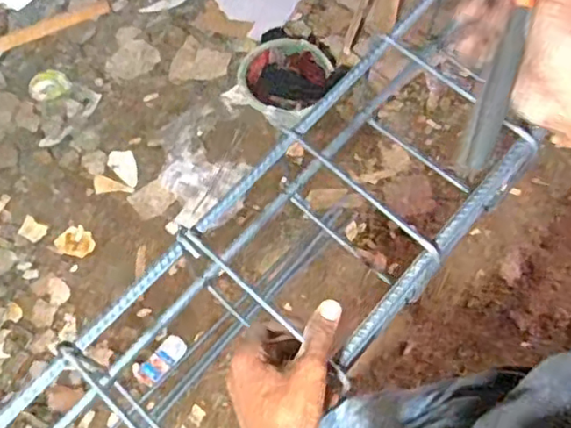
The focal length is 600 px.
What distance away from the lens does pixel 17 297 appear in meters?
1.592

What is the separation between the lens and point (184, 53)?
1.937m

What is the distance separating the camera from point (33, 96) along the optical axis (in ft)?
6.148

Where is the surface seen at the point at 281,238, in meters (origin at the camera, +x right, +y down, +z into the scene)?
(-0.012, 0.064, 1.601)

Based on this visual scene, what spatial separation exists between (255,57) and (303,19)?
0.381 m

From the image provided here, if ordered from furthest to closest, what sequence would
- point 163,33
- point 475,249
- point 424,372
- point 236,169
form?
point 163,33 → point 236,169 → point 475,249 → point 424,372

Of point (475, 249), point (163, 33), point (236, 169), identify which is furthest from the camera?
point (163, 33)

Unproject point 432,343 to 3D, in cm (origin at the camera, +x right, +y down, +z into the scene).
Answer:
(35.3, 31.0, 145.3)

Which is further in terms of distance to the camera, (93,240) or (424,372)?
(93,240)

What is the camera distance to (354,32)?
179.0cm

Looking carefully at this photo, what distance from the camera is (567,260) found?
1.542 metres

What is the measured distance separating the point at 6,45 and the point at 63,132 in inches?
15.85

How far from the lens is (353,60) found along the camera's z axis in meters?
1.792

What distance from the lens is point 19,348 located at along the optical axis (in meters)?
1.499

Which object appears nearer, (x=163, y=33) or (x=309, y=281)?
(x=309, y=281)

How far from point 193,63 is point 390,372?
1.126 metres

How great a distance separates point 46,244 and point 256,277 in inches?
23.26

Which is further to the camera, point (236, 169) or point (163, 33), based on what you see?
point (163, 33)

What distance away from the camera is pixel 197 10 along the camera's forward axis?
6.627ft

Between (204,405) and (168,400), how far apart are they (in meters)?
0.088

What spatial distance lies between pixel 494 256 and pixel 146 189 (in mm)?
950

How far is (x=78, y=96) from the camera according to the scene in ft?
6.116

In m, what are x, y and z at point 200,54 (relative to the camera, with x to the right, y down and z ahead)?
(-0.272, -0.509, 1.931)
